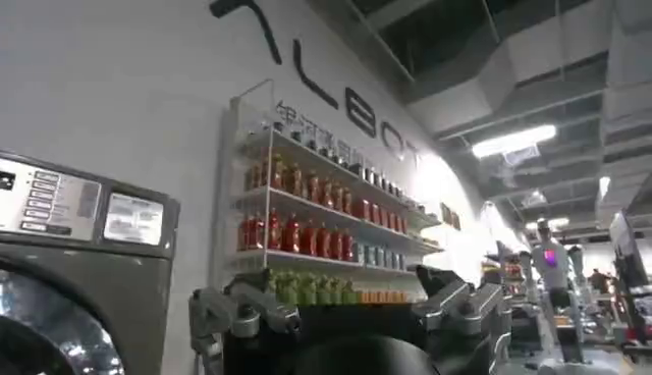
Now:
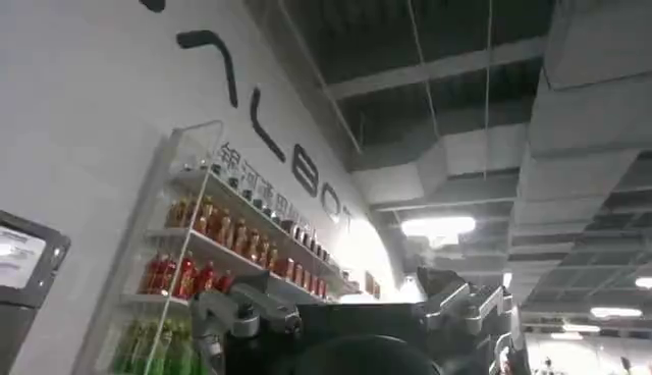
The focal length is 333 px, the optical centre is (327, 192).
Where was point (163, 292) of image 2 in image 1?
[259, 247]
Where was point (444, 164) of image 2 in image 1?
[510, 71]
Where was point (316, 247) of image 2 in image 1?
[387, 185]
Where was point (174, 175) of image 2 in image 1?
[242, 142]
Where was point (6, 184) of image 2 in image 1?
[114, 177]
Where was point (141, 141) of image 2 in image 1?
[205, 116]
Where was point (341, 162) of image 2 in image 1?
[395, 96]
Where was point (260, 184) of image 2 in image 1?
[320, 135]
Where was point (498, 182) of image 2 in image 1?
[581, 76]
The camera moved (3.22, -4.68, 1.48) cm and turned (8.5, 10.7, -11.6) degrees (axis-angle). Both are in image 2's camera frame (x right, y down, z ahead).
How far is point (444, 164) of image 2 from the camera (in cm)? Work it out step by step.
Match in image 1: (510, 71)
Lens distortion: small
Without the rotation = (510, 71) rotated by (-8.5, -10.7, 11.6) degrees = (445, 160)
Disparity in y = 160 - 164 = -4 px, too small to triangulate
Estimated depth ≈ 351.8 cm
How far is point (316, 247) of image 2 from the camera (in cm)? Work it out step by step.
Match in image 1: (387, 185)
Lens distortion: small
Without the rotation = (387, 185) rotated by (-8.5, -10.7, 11.6) degrees = (320, 240)
Disparity in y = 240 - 247 = -7 px, too small to triangulate
Estimated depth ≈ 253.9 cm
